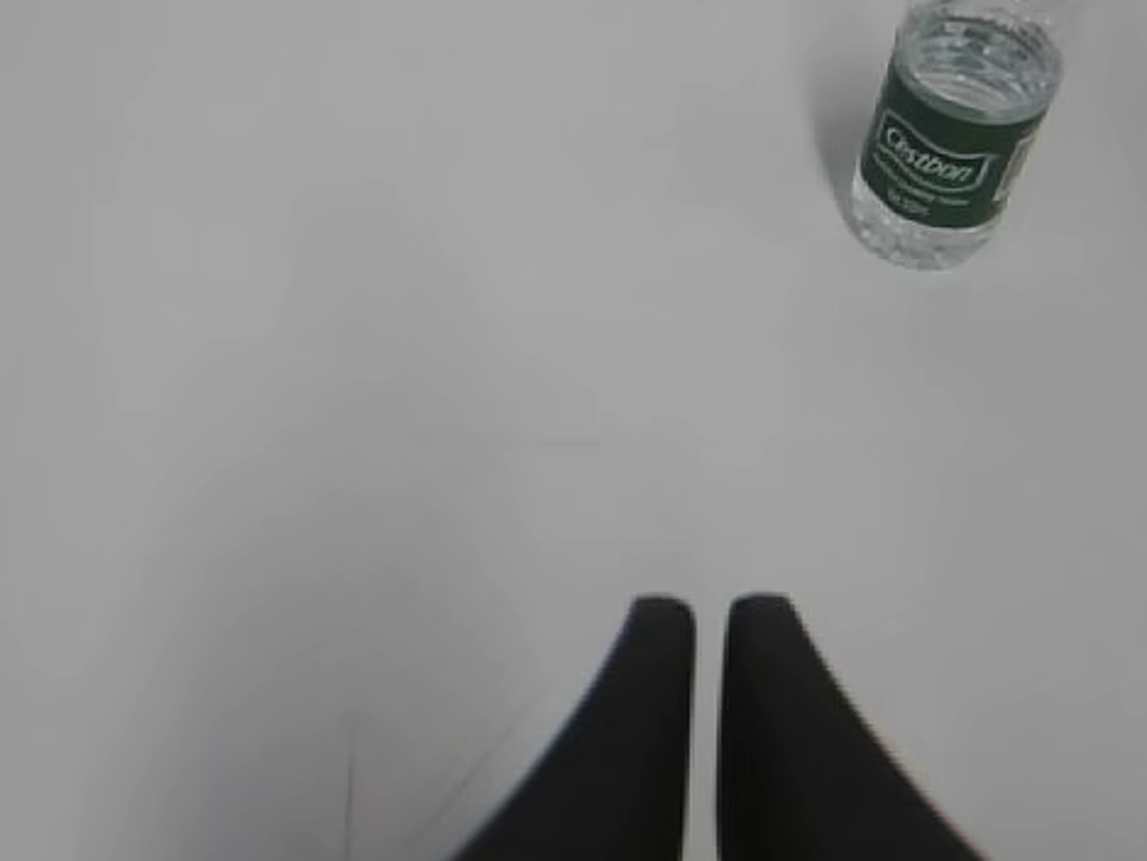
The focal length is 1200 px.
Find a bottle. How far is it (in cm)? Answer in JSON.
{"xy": [994, 3], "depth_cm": 38.9}
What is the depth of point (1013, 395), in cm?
43.0
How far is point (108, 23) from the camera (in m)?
0.509
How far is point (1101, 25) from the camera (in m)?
0.578
